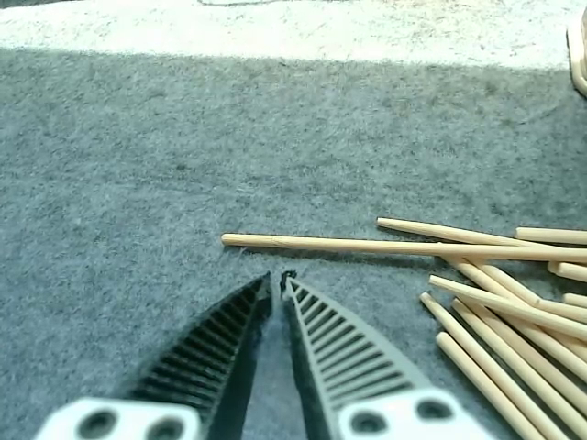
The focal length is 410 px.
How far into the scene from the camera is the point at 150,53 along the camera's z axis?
0.941 feet

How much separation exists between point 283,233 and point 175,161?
8.1cm

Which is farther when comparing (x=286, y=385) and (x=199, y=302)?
(x=199, y=302)

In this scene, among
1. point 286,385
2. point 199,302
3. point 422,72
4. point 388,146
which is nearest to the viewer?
point 286,385

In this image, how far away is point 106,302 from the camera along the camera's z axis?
200mm

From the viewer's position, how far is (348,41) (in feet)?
0.858

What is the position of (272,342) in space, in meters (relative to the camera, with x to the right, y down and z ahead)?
(-0.008, 0.052, 0.175)

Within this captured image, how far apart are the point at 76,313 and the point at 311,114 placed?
0.160m

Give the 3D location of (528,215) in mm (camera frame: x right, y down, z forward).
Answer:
(106, -2, 187)

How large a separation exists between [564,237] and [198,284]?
0.162 metres

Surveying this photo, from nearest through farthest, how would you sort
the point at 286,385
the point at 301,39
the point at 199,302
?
the point at 286,385, the point at 199,302, the point at 301,39

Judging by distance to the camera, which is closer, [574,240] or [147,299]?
[574,240]

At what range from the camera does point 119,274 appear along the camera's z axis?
0.677 feet

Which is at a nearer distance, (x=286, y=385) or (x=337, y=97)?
(x=286, y=385)

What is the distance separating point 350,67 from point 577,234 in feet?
0.492

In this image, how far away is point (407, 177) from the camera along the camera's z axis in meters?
0.207

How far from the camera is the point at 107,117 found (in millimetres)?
262

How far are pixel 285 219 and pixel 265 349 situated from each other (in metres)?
0.064

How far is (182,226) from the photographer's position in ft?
0.702

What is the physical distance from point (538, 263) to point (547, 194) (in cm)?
3.6

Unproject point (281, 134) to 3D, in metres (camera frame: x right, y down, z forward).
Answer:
(-0.006, -0.048, 0.233)

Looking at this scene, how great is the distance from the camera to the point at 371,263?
0.188m

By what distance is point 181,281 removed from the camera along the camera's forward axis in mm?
199
